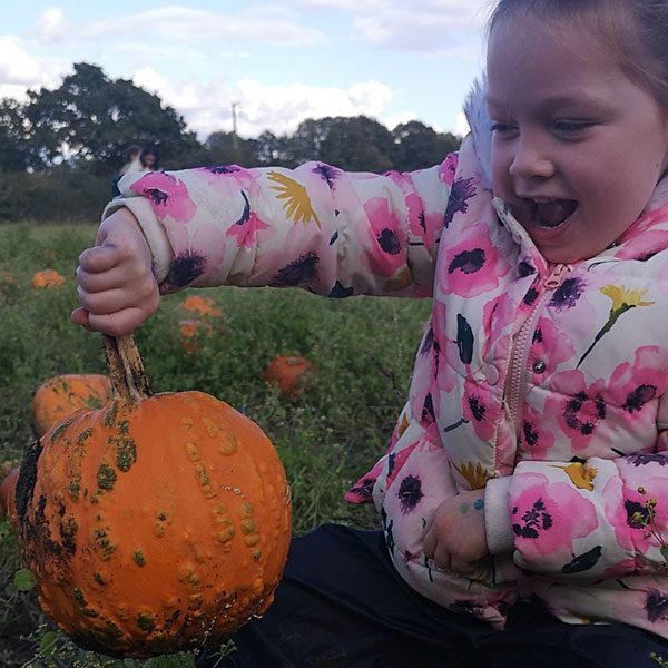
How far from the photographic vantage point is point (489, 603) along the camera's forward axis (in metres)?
1.65

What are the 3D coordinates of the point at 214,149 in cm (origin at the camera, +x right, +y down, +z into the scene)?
(-499, -768, 3747)

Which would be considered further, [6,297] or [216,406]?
[6,297]

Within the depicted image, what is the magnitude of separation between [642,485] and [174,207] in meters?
0.95

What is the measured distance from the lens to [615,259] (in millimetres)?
1593

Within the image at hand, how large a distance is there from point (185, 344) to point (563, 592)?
2675mm

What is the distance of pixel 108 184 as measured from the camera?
106 ft

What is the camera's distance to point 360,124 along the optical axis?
3209 cm

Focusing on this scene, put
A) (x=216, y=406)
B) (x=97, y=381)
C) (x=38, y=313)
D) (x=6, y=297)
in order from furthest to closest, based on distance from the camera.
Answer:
(x=6, y=297), (x=38, y=313), (x=97, y=381), (x=216, y=406)

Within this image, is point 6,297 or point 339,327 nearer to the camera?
point 339,327

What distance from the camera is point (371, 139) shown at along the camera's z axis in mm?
31219

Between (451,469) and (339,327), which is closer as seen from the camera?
(451,469)

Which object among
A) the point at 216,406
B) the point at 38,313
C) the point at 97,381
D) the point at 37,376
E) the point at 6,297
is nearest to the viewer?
the point at 216,406

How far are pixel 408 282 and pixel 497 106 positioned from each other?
1.68 feet

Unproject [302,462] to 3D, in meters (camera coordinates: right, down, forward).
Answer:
(-0.10, 0.41, 2.86)

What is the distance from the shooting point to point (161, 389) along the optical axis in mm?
3682

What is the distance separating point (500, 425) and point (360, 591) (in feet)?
1.63

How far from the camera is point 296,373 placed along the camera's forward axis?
3869mm

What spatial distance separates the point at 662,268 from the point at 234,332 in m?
2.75

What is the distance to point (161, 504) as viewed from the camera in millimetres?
1352

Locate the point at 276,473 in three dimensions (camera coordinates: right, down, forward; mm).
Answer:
(-96, 233, 1500)

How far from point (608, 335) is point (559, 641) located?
521 mm

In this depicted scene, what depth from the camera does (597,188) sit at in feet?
5.07
